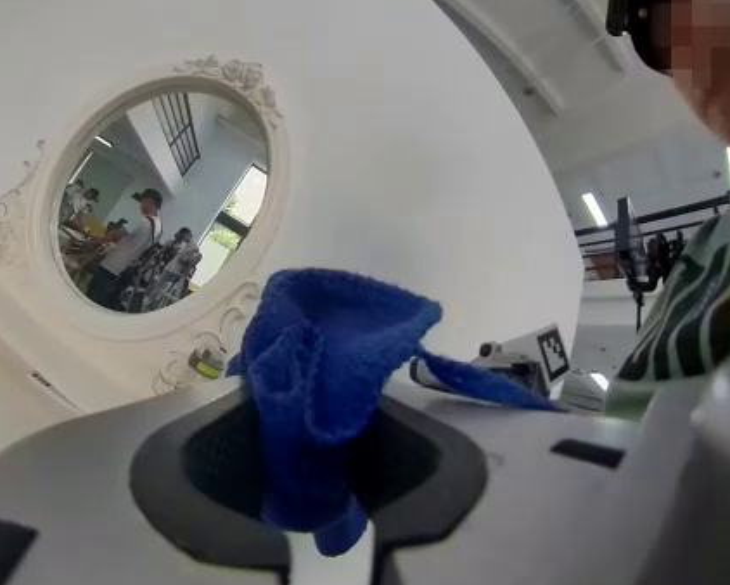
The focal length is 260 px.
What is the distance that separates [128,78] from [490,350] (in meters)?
0.877

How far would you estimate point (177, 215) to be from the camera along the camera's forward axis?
43.2cm

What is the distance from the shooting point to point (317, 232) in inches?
22.86

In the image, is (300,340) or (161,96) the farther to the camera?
(161,96)

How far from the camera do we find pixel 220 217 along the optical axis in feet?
1.538

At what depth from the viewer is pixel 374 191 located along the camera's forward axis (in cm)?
65.2

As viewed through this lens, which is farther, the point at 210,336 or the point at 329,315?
the point at 210,336

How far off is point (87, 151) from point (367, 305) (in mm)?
711

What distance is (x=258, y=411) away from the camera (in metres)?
0.084

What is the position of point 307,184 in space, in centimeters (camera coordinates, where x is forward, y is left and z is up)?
(56.7, 13.0, 25.3)

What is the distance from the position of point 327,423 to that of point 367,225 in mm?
591

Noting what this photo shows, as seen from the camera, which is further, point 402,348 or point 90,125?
point 90,125

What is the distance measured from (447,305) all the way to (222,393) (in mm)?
734

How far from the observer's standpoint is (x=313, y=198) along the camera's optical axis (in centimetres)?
57.6

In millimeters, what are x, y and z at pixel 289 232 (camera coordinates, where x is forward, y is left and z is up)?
(550, 164, 131)

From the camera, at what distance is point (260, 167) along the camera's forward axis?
502mm

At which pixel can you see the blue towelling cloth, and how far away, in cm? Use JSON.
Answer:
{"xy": [327, 372], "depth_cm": 8.9}

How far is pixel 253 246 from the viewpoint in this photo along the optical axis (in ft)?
1.532
